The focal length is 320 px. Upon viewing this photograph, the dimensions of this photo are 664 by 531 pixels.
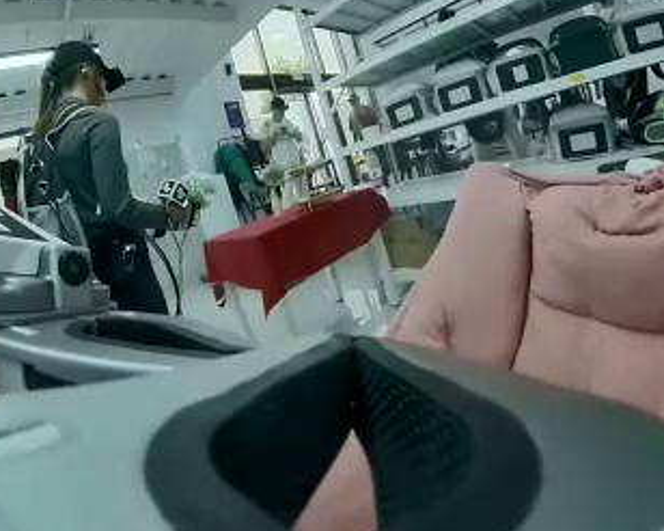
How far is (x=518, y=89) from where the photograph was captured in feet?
3.904

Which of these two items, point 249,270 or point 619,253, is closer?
point 619,253

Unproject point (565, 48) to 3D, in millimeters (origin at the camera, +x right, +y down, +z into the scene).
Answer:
(1101, -948, 1065)

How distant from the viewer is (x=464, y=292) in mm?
511

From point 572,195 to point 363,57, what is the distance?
2.354 meters

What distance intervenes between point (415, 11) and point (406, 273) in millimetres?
1810

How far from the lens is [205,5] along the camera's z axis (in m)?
2.521

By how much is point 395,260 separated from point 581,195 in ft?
5.662

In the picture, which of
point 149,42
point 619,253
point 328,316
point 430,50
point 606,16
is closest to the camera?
point 619,253

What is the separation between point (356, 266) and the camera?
2.444 m

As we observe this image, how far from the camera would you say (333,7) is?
1.555m

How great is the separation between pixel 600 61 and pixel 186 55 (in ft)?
14.718

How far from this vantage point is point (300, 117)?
483.3 centimetres

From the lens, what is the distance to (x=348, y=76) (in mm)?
1712

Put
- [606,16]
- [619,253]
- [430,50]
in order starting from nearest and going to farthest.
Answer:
[619,253], [606,16], [430,50]

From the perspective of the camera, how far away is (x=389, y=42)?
2.038 metres

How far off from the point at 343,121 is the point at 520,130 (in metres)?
1.189

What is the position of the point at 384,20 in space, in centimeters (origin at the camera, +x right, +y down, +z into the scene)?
(38.3, -178.9, 193.3)

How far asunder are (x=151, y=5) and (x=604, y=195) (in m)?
3.548

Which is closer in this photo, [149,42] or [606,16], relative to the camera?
[606,16]

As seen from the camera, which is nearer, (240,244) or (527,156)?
(240,244)

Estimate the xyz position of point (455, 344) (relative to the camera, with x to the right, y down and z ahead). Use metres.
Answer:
(0.196, 0.132, 0.514)

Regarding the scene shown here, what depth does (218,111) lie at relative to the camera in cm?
469.9
